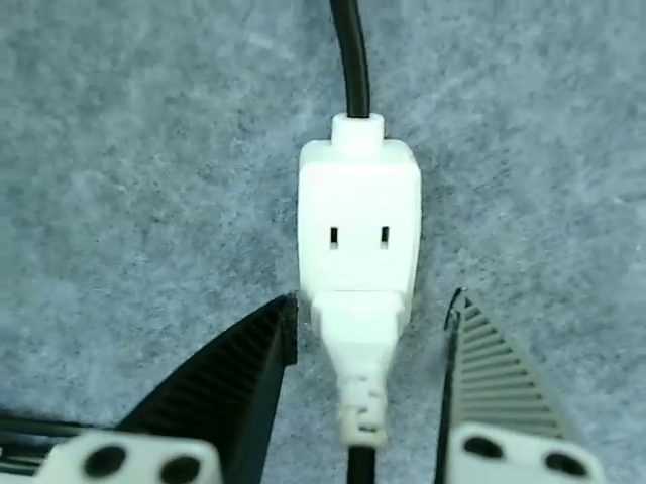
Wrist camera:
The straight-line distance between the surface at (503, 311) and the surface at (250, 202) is 0.09 metres.
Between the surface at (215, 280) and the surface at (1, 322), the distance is 0.07 metres.
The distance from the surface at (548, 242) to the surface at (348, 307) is 0.07 metres.
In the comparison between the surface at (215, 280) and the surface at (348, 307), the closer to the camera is the surface at (348, 307).
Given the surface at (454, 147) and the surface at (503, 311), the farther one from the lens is the surface at (503, 311).
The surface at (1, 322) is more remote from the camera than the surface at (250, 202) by 0.02 metres.
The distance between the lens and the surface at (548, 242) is 0.14 metres.
